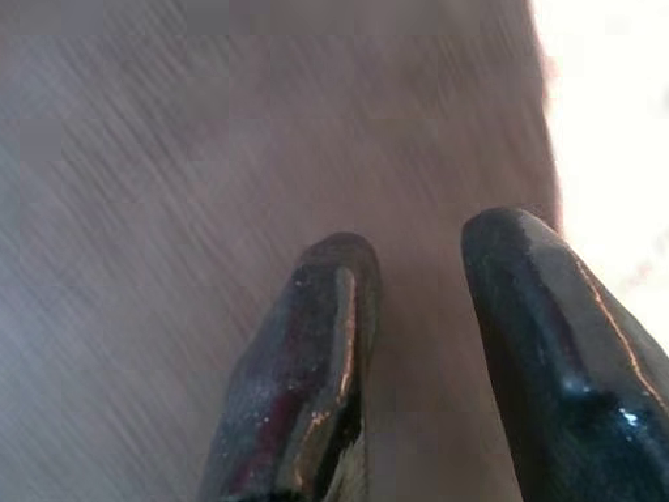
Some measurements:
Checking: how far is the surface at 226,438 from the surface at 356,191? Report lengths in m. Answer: 0.067 metres.
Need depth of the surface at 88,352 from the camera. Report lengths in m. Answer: 0.103 metres.
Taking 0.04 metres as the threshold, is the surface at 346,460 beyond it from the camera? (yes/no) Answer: Yes.
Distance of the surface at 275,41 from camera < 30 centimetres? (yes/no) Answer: Yes.
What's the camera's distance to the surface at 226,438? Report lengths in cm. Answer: 6.0 centimetres.
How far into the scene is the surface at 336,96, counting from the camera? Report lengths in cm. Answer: 11.7 centimetres.
